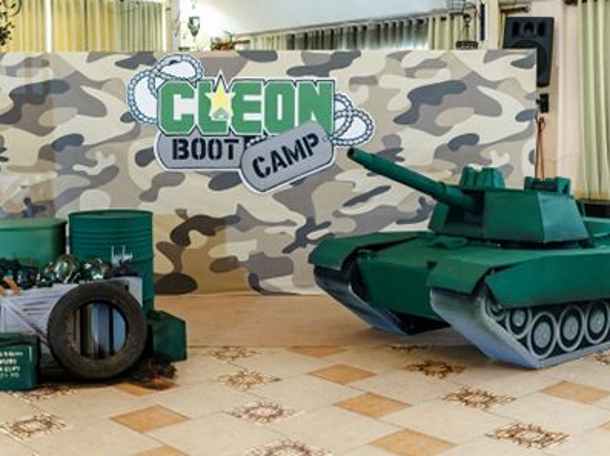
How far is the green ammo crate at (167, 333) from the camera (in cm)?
475.8
